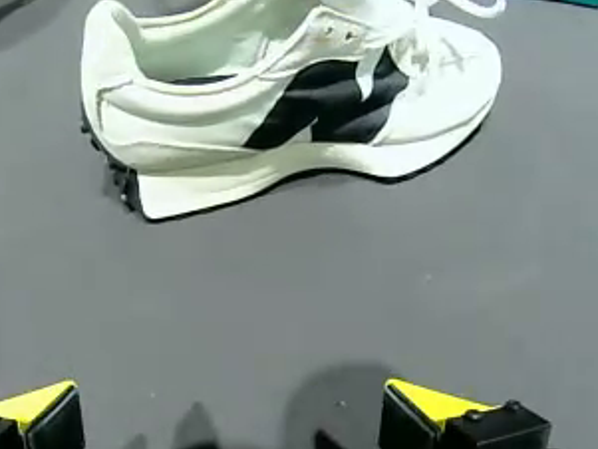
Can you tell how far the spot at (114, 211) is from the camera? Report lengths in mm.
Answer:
254 mm, roughly.
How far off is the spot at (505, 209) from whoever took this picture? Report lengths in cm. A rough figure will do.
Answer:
The depth is 27 cm.
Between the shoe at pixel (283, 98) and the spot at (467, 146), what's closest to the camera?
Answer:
Should be the shoe at pixel (283, 98).
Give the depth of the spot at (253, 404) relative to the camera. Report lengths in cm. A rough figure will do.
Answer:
About 20 cm from the camera.
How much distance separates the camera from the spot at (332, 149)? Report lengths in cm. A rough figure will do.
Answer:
It's 25 cm away.
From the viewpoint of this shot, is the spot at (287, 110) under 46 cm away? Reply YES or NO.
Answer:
YES
